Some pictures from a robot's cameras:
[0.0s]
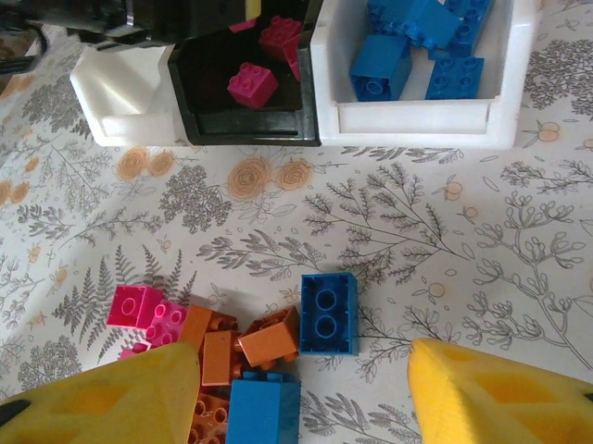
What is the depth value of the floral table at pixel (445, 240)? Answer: 0.229 m
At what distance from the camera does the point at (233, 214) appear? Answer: 0.300 m
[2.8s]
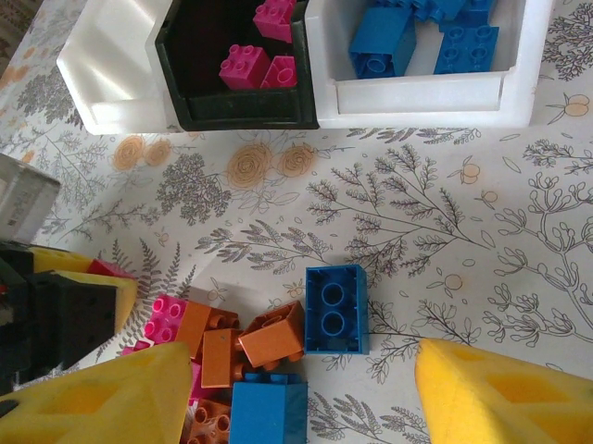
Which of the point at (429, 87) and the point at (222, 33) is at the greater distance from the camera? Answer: The point at (222, 33)
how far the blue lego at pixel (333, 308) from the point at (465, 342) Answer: 0.071 m
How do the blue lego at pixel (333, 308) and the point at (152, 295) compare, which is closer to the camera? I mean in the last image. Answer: The blue lego at pixel (333, 308)
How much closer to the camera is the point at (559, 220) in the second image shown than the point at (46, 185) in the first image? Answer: 0.227 m
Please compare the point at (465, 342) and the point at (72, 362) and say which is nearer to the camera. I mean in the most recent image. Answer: The point at (465, 342)
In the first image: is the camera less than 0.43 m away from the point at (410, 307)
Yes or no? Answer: Yes
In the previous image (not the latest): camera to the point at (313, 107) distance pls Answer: 0.246 m
